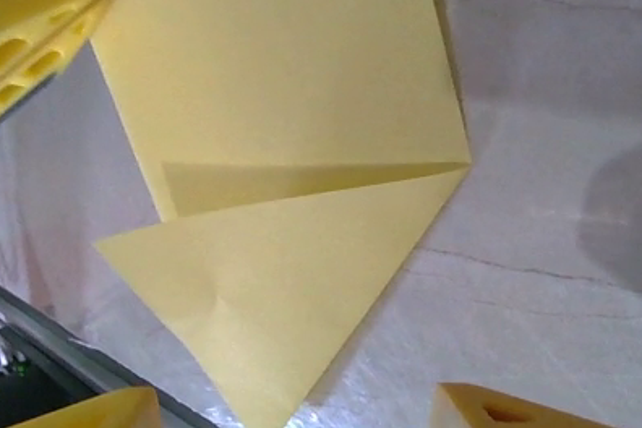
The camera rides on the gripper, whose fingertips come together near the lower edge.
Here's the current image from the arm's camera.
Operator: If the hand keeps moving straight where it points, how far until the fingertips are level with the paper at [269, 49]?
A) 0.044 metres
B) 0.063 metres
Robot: B
